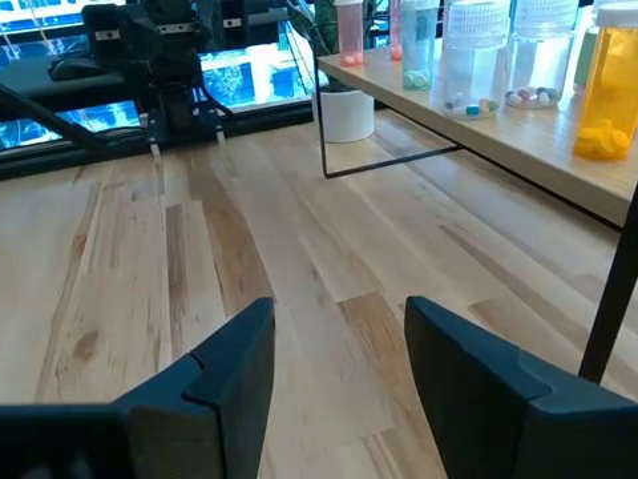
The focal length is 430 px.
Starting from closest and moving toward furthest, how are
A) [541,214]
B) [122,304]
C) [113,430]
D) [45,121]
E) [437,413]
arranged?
1. [113,430]
2. [437,413]
3. [122,304]
4. [541,214]
5. [45,121]

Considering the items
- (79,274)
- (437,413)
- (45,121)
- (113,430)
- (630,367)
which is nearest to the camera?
(113,430)

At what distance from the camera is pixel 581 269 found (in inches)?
14.43

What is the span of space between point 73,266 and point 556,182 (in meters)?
0.425

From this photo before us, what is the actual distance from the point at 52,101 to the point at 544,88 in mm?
1027

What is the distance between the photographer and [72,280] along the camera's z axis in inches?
16.01

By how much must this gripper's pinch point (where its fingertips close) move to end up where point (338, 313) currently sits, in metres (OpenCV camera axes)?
(0.008, 0.039, 0.232)

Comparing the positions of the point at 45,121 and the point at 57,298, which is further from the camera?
the point at 45,121

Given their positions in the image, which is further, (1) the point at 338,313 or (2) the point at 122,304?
(2) the point at 122,304

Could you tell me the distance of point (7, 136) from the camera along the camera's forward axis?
2.291 feet

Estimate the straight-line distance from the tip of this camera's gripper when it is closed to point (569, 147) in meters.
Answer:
0.166

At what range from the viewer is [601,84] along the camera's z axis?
18.5cm

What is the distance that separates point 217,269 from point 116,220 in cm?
18.4

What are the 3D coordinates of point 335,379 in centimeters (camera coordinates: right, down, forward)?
(1.1, 9.3, 28.7)

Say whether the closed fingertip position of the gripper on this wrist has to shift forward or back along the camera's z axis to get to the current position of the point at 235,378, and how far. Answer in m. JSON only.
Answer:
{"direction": "back", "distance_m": 0.044}

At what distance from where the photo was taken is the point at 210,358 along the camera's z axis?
0.071 m

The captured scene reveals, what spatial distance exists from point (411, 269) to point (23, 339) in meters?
0.329

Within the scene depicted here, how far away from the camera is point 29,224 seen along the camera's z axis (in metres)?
0.512

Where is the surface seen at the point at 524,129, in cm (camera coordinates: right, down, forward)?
(11.1, -5.9, 23.5)

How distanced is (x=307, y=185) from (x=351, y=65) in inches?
6.39

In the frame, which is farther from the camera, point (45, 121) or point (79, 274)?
point (45, 121)

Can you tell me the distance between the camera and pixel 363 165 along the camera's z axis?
0.578 meters

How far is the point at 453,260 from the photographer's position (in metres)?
0.390

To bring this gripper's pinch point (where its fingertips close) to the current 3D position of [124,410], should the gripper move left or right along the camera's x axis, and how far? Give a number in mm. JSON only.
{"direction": "left", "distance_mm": 23}

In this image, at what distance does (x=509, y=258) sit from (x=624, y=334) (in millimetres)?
106

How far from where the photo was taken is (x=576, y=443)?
5.0 centimetres

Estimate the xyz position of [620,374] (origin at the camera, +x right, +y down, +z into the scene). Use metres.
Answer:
(0.190, 0.085, 0.275)
